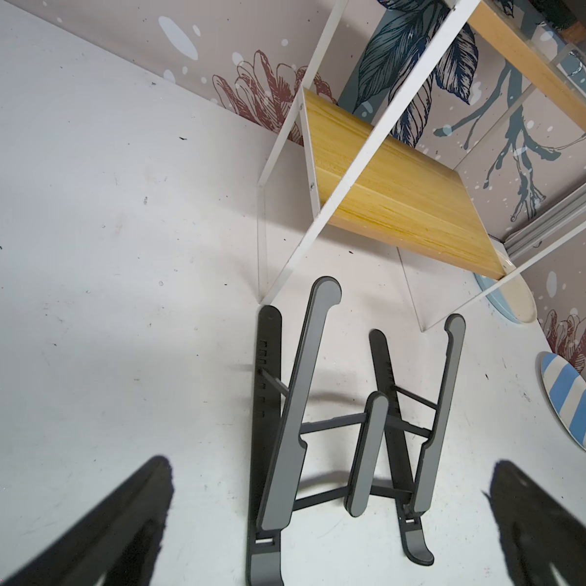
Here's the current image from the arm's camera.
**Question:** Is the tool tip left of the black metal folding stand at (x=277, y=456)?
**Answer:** no

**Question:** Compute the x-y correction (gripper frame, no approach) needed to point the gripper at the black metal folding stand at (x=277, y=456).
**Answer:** Shift 4.8 centimeters left and 15.2 centimeters down.

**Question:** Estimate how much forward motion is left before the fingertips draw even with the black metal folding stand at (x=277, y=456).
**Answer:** 12.1 centimeters ahead.

